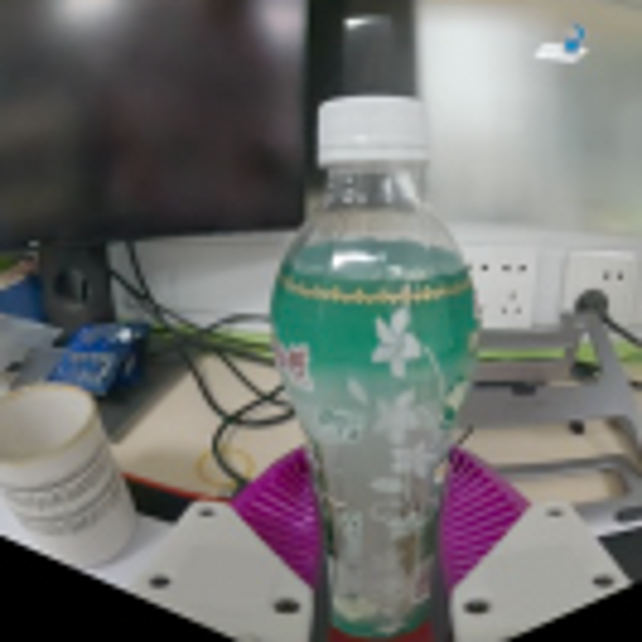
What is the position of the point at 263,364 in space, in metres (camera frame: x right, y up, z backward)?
(-0.062, -0.047, -0.446)

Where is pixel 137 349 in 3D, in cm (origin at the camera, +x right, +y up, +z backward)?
(-18.2, -3.2, -39.1)

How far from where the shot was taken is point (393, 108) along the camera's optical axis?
0.09 metres

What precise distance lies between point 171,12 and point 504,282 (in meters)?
0.41

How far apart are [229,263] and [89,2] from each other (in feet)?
1.06

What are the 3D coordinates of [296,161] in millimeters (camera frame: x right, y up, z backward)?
(-23, 136, -346)

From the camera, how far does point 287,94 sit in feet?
1.05

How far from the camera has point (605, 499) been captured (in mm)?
205

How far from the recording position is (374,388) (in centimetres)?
9.1

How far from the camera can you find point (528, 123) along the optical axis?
34.3cm

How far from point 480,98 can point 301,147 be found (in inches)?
7.17

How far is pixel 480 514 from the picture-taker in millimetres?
99

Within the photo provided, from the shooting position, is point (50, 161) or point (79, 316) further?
point (79, 316)

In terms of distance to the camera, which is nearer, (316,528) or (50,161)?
(316,528)

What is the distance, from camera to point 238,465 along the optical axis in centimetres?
30.1

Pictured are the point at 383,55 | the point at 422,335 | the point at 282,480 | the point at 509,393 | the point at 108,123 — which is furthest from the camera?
the point at 383,55

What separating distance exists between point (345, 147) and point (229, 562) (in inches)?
3.91

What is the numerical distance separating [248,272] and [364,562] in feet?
1.20

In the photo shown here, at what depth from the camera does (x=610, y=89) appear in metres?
0.30

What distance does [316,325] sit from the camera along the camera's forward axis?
0.297 feet

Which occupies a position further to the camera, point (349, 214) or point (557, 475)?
point (557, 475)

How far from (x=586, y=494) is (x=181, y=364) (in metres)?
0.40

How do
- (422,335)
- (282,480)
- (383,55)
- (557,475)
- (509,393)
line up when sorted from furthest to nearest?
(383,55), (509,393), (557,475), (282,480), (422,335)
